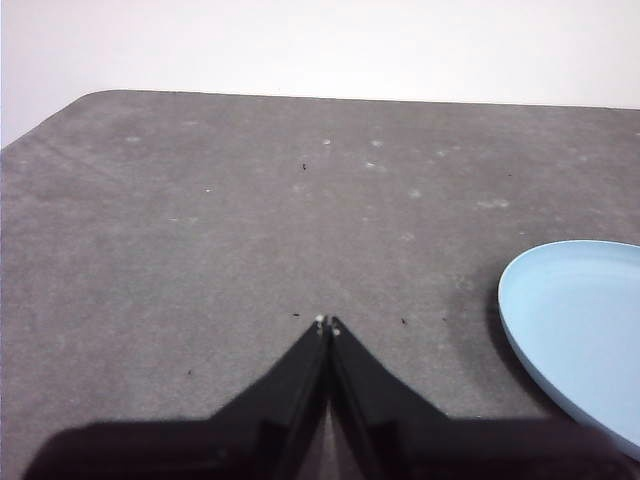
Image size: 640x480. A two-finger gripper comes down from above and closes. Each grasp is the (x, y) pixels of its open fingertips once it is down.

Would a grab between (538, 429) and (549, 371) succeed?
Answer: Yes

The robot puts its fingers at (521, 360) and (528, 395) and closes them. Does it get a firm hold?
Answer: No

